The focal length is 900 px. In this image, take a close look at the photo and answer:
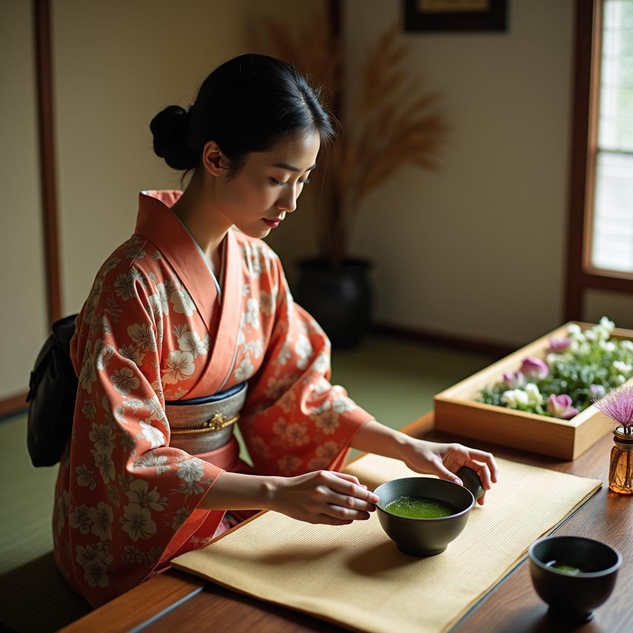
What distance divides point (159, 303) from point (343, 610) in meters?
0.73

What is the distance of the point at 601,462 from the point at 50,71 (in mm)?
2672

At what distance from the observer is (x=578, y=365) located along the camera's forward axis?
2.19 meters

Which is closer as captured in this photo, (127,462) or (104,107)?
(127,462)

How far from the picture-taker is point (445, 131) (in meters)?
4.43

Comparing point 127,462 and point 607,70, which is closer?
point 127,462

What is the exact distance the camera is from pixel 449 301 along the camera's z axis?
463 centimetres

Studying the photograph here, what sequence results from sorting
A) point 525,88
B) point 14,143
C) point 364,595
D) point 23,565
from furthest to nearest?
point 525,88
point 14,143
point 23,565
point 364,595

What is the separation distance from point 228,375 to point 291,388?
0.15 m

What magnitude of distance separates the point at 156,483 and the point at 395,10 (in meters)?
3.56

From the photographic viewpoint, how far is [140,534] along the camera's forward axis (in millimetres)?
1542

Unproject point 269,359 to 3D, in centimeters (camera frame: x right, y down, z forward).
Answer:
(-11, 10, 202)

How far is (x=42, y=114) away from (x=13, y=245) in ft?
1.73

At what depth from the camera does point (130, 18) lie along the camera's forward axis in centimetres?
382

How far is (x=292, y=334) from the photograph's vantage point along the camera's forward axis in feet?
6.68

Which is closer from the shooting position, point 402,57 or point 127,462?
point 127,462

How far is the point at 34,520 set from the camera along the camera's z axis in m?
2.71

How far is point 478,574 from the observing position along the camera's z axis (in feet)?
4.39

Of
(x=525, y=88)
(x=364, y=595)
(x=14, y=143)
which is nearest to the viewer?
(x=364, y=595)

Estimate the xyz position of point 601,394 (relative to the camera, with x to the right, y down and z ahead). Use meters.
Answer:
(0.64, 0.18, 2.02)

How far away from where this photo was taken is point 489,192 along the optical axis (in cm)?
437

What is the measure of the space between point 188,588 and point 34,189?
103 inches

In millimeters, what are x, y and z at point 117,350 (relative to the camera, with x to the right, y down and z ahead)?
(-359, 61, 1621)
